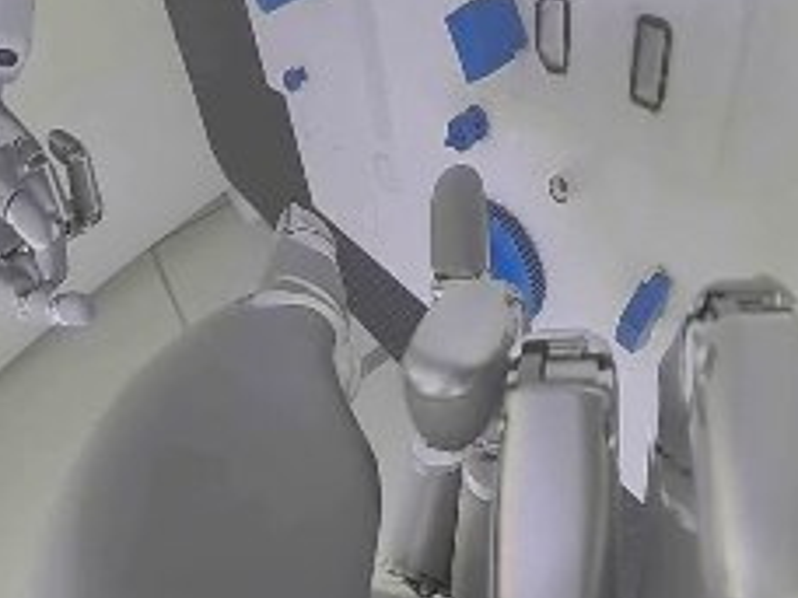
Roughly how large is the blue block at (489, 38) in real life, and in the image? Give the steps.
Physical size: about 2.1 cm
Edge pixels: (471, 1), (502, 63)
Apparent size = sqrt((502 - 471)^2 + (63 - 1)^2) = 69 px
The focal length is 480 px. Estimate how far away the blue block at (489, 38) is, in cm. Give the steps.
Depth = focal length * physical size / apparent size = 480 * 2.1 / 69 = 14.6 cm
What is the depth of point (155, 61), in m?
1.41
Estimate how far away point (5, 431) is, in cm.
109.4
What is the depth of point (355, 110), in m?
0.29
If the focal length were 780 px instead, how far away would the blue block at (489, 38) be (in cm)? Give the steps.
Depth = focal length * physical size / apparent size = 780 * 2.1 / 69 = 23.7 cm
